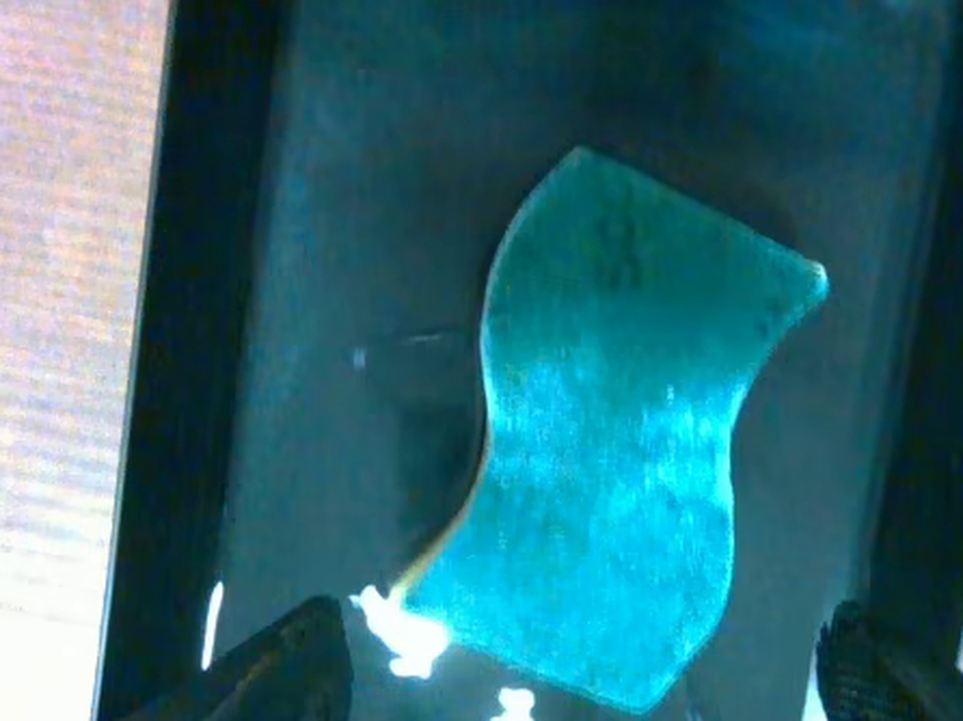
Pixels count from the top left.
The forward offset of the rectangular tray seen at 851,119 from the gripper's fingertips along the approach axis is 0.127 meters.
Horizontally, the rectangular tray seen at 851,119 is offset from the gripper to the right.
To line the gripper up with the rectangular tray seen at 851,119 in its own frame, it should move 0.071 meters right and 0.055 meters up.
